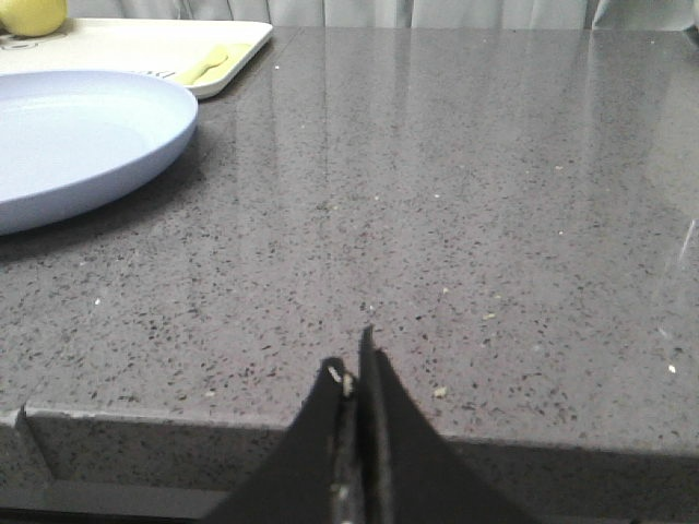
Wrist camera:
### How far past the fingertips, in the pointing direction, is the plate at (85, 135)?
28.2 centimetres

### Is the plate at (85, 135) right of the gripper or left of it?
left

